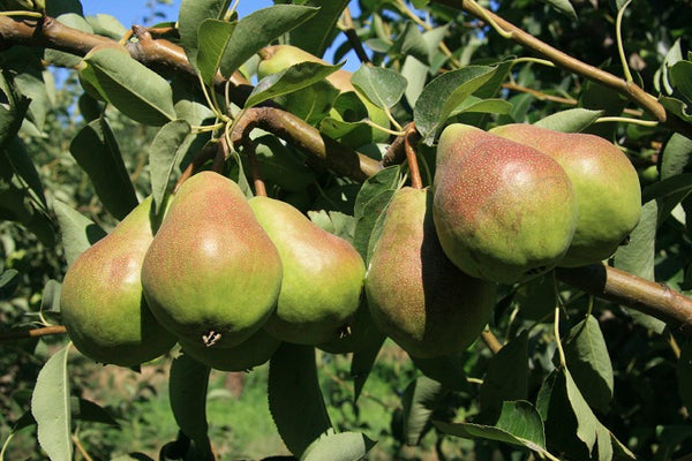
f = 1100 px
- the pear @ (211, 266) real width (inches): 3
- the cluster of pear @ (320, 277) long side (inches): 12
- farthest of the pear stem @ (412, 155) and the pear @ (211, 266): pear stem
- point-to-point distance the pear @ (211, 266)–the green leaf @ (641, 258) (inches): 11
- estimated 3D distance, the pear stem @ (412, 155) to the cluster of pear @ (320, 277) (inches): 4
